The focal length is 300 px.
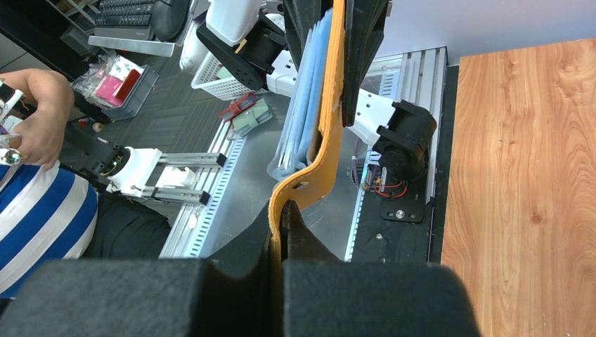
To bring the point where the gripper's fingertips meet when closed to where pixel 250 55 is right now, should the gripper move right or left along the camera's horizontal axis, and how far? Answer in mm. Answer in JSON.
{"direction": "left", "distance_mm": 61}

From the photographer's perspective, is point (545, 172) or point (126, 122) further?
point (126, 122)

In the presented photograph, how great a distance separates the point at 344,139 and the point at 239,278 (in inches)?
24.34

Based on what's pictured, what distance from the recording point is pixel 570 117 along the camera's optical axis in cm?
46.5

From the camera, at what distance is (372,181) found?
1.853ft

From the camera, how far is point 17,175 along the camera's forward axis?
2.446ft

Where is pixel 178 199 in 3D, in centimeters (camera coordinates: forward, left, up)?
(76.1, 29.4, -8.3)

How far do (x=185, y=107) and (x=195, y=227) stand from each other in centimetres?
231.1

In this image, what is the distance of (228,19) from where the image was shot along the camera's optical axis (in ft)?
1.28

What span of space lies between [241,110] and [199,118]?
1871 mm

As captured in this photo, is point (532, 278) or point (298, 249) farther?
point (532, 278)

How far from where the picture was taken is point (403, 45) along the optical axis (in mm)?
685

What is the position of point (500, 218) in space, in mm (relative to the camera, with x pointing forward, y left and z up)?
(438, -301, -76)

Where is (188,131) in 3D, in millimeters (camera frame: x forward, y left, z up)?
(2525, 891, 294)

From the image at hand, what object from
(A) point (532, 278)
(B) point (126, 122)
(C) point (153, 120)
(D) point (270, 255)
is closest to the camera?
(D) point (270, 255)

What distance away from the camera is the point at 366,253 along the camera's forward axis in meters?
0.50

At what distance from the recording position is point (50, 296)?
0.03 meters

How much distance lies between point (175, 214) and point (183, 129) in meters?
1.85

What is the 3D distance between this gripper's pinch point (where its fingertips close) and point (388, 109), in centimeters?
33.5

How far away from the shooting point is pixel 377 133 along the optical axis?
1.405 ft

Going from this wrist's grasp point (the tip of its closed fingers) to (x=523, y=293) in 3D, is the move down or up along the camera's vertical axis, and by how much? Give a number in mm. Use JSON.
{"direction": "down", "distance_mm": 143}

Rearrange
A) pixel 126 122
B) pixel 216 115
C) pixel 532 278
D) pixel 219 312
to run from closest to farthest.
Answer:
pixel 219 312, pixel 532 278, pixel 216 115, pixel 126 122

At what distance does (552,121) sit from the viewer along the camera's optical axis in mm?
475

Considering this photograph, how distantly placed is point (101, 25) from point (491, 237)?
857 millimetres

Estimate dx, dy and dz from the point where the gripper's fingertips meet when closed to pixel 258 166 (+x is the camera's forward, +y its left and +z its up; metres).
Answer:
(0.578, 0.081, 0.020)

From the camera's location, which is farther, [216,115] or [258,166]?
[216,115]

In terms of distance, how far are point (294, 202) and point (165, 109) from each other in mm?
3145
